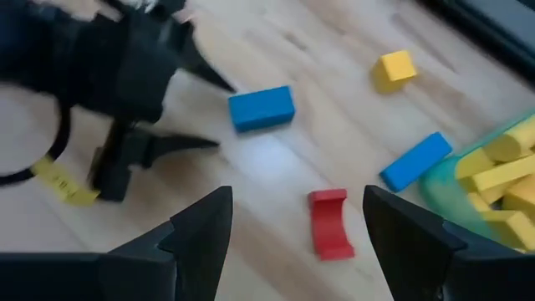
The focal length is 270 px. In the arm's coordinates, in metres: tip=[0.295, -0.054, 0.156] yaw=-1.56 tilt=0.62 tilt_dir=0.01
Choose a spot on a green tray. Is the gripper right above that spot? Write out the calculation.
Green tray: pixel (435, 188)
Going straight down, the gripper lands at: (281, 213)
Offset right in the picture: about 0.146 m
Offset up in the picture: about 0.023 m
Picture right, in the arm's axes = (cos(yaw), sin(yaw)) = (cos(-1.56), sin(-1.56)) = (0.011, -1.000)
Picture up, in the arm's axes = (-sin(yaw), cos(yaw)) = (1.000, 0.011)
Move = offset right * picture right + offset up * picture up = 0.146 * (0.011, -1.000) + 0.023 * (1.000, 0.011) = (0.025, -0.146) m
New position = tip + move = (0.295, -0.054) + (0.025, -0.146) = (0.320, -0.200) m
Length of the move = sqrt(0.025^2 + (-0.146)^2) = 0.148 m
Lined up (within 0.02 m)? 0.148 >= 0.02, so no
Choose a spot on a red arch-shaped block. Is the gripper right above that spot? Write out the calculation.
Red arch-shaped block: pixel (328, 221)
Going straight down, the gripper lands at: (281, 213)
Offset right in the picture: about 0.044 m
Offset up in the picture: about -0.006 m
Picture right, in the arm's axes = (cos(yaw), sin(yaw)) = (cos(-1.56), sin(-1.56)) = (0.011, -1.000)
Picture up, in the arm's axes = (-sin(yaw), cos(yaw)) = (1.000, 0.011)
Move = offset right * picture right + offset up * picture up = 0.044 * (0.011, -1.000) + (-0.006) * (1.000, 0.011) = (-0.006, -0.044) m
New position = tip + move = (0.295, -0.054) + (-0.006, -0.044) = (0.289, -0.098) m
Length of the move = sqrt((-0.006)^2 + (-0.044)^2) = 0.044 m
Lined up (within 0.02 m)? 0.044 >= 0.02, so no
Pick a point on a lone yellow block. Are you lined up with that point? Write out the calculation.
Lone yellow block: pixel (394, 68)
Going straight down, the gripper lands at: (281, 213)
Offset right in the picture: about 0.115 m
Offset up in the picture: about 0.143 m
Picture right, in the arm's axes = (cos(yaw), sin(yaw)) = (cos(-1.56), sin(-1.56)) = (0.011, -1.000)
Picture up, in the arm's axes = (-sin(yaw), cos(yaw)) = (1.000, 0.011)
Move = offset right * picture right + offset up * picture up = 0.115 * (0.011, -1.000) + 0.143 * (1.000, 0.011) = (0.144, -0.113) m
New position = tip + move = (0.295, -0.054) + (0.144, -0.113) = (0.439, -0.167) m
Length of the move = sqrt(0.144^2 + (-0.113)^2) = 0.183 m
Lined up (within 0.02 m)? 0.183 >= 0.02, so no
